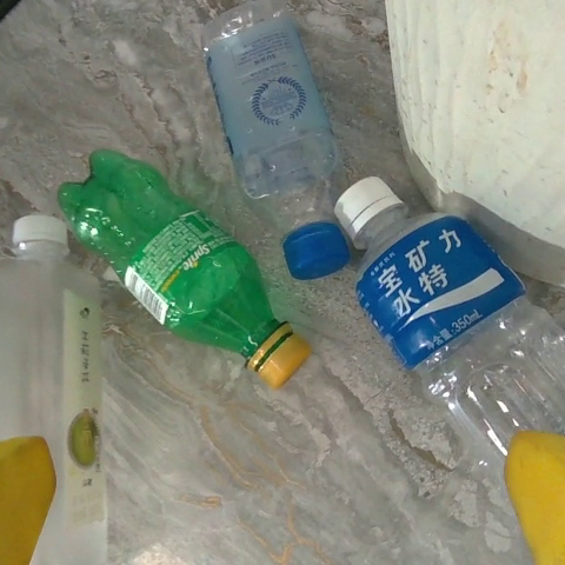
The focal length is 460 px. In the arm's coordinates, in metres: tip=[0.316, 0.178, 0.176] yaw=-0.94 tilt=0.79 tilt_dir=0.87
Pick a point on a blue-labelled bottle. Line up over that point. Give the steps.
Blue-labelled bottle: at (439, 294)
Spot straight below the gripper: (353, 443)
Gap right in the picture ≈ 0.044 m
Gap up in the picture ≈ 0.057 m
Picture right, in the arm's axes = (cos(yaw), sin(yaw)) = (cos(-0.94), sin(-0.94)) = (0.590, -0.808)
Picture up, in the arm's axes = (-sin(yaw), cos(yaw)) = (0.808, 0.590)
Move = gap right × picture right + gap up × picture up = 0.044 × (0.590, -0.808) + 0.057 × (0.808, 0.590) = (0.072, -0.002) m
New position = tip + move = (0.316, 0.178) + (0.072, -0.002) = (0.388, 0.176) m
Length of the move = √(0.072² + (-0.002)²) = 0.072 m
Lined up before the move (within 0.02 m)? 0.072 ≥ 0.02, so no
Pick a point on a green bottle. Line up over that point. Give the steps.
Green bottle: at (180, 271)
Spot straight below the gripper: (353, 443)
Gap right in the picture ≈ -0.072 m
Gap up in the picture ≈ 0.081 m
Picture right, in the arm's axes = (cos(yaw), sin(yaw)) = (cos(-0.94), sin(-0.94)) = (0.590, -0.808)
Picture up, in the arm's axes = (-sin(yaw), cos(yaw)) = (0.808, 0.590)
Move = gap right × picture right + gap up × picture up = -0.072 × (0.590, -0.808) + 0.081 × (0.808, 0.590) = (0.023, 0.106) m
New position = tip + move = (0.316, 0.178) + (0.023, 0.106) = (0.339, 0.284) m
Length of the move = √(0.023² + 0.106²) = 0.108 m
Lined up before the move (within 0.02 m)? 0.108 ≥ 0.02, so no
